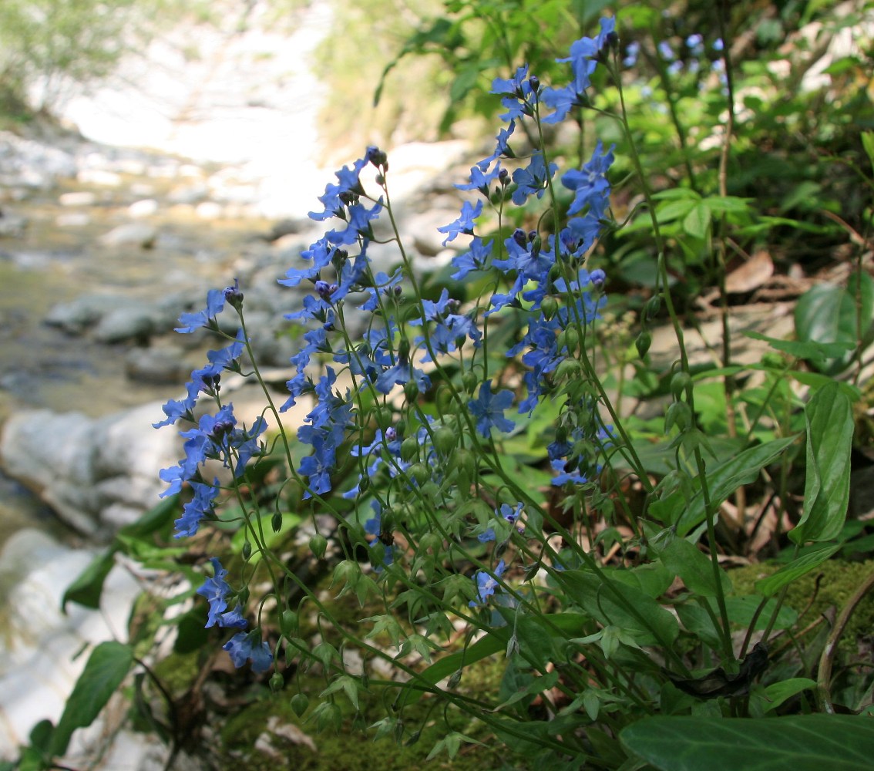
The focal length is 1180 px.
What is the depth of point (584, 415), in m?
0.937
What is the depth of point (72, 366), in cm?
377.0
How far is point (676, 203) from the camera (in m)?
1.372
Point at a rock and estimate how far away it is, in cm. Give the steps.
Pixel: (84, 311)
Opposite edges: (45, 322), (128, 298)
Size in the image = sqrt((128 - 45)**2 + (322 - 298)**2) = 86 px
Actual size ~ 30.3 cm
Depth = focal length * actual size / size in the image = 1180 * 30.3 / 86 = 415.7 cm
